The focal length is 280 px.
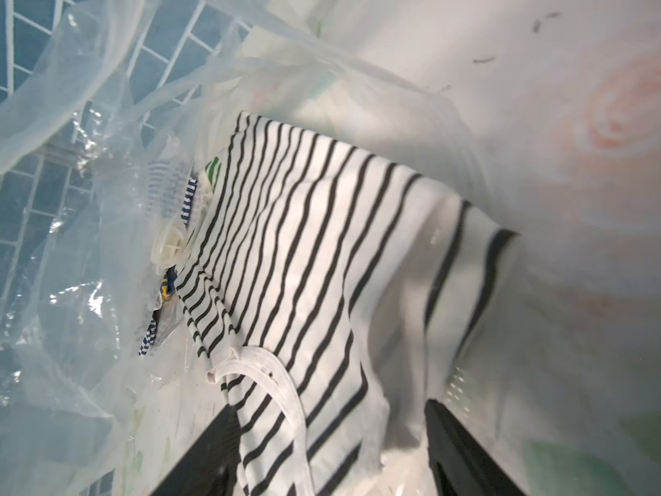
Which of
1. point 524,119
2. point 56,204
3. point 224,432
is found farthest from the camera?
point 56,204

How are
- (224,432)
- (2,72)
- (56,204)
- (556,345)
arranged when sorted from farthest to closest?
(56,204), (2,72), (556,345), (224,432)

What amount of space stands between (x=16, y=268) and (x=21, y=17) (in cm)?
36.5

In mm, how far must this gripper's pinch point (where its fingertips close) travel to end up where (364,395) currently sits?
37

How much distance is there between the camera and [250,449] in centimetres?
17.7

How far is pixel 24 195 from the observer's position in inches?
20.18

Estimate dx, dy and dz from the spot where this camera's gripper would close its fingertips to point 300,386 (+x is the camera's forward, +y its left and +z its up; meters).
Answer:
(0.065, 0.017, -0.022)

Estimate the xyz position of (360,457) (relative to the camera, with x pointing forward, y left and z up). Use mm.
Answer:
(120, -13, -85)

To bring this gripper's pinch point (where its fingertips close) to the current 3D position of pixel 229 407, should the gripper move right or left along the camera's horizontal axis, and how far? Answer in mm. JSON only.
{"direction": "left", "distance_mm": 34}

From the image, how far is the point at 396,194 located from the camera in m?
0.12

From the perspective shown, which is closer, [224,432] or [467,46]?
[224,432]

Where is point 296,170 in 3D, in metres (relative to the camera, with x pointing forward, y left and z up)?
(0.189, 0.023, 0.048)

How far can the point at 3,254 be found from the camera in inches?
18.72

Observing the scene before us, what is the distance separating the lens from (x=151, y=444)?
0.34m

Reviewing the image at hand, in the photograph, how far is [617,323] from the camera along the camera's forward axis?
0.300 feet

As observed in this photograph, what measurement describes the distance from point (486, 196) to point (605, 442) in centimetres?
9.0

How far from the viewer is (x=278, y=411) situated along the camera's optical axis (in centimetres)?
16.9

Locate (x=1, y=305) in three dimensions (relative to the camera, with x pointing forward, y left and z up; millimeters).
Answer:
(459, 552, -90)

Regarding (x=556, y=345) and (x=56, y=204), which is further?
(x=56, y=204)

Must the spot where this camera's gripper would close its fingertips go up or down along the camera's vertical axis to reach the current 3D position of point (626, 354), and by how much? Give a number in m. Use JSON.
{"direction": "up", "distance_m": 0.021}

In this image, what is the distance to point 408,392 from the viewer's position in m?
0.11

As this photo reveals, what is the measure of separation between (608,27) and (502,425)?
148 mm

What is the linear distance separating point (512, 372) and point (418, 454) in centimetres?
5.4

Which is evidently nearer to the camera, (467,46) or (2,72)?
(467,46)

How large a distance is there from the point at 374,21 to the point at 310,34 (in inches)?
3.03

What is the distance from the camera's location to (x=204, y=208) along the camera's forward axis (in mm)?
324

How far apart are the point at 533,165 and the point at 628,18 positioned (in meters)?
0.06
